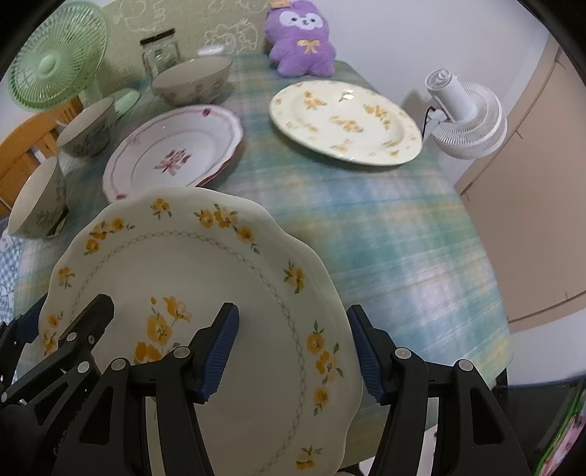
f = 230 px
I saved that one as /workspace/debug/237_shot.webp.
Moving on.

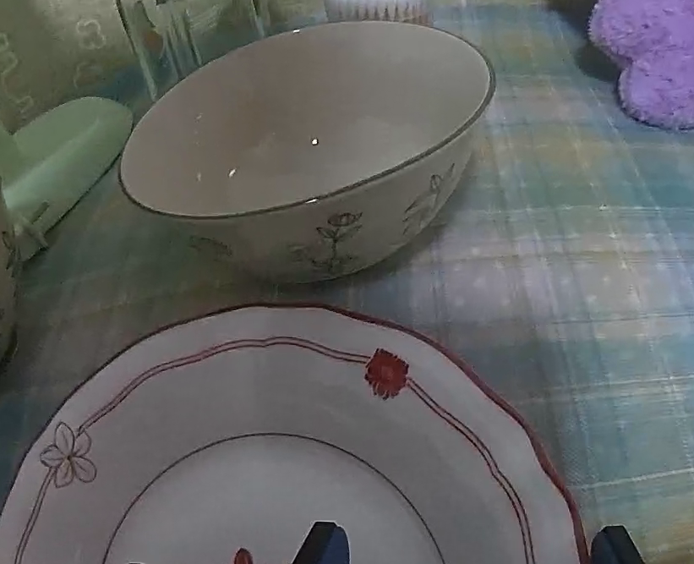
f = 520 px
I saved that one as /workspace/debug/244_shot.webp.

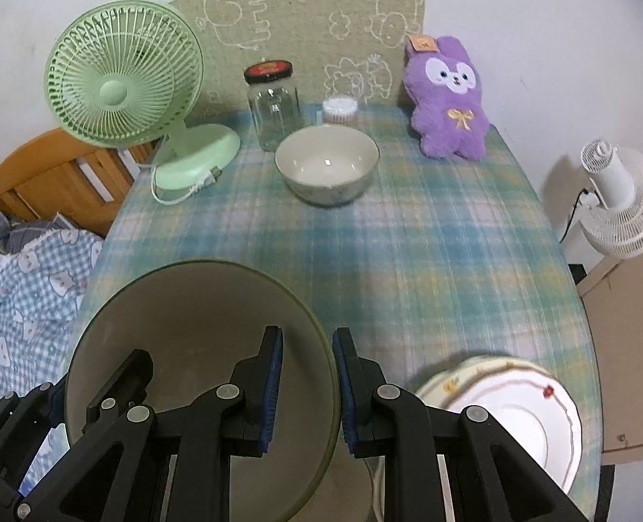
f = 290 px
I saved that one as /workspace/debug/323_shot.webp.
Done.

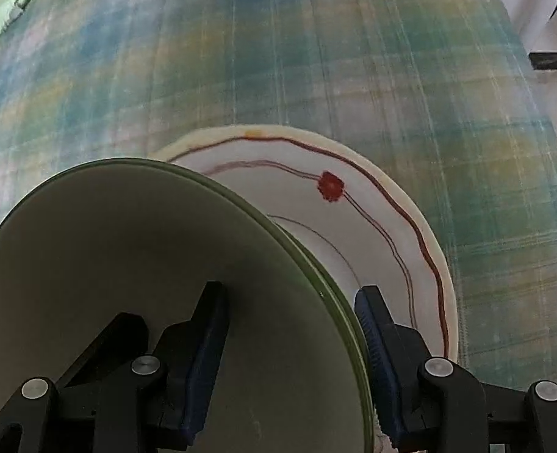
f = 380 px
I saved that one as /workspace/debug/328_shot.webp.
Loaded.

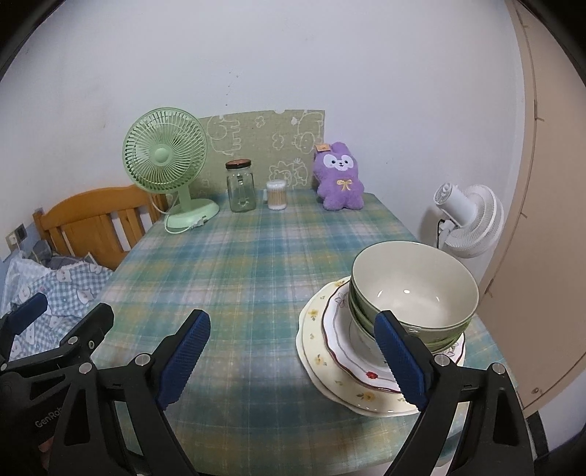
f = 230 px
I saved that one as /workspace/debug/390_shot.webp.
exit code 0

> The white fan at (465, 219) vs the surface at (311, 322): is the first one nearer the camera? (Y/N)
N
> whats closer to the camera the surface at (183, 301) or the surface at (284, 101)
the surface at (183, 301)
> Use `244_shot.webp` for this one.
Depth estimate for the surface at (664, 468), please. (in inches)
about 5.2 in
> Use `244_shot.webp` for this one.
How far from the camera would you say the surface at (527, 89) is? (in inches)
about 11.3 in
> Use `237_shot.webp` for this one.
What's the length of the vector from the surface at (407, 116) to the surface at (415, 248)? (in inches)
about 8.5 in
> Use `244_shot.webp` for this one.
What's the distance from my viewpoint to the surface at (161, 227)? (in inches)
about 10.1 in
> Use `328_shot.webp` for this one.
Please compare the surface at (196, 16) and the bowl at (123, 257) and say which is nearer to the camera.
the bowl at (123, 257)
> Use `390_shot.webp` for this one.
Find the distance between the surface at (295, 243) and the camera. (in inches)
about 19.2 in
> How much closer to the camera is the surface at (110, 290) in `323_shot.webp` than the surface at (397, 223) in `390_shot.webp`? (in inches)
8.9 in
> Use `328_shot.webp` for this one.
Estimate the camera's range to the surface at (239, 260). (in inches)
about 4.0 in
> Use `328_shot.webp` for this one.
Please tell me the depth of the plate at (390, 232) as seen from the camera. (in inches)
about 5.9 in
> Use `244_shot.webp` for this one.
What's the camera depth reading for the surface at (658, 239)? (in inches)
about 7.6 in
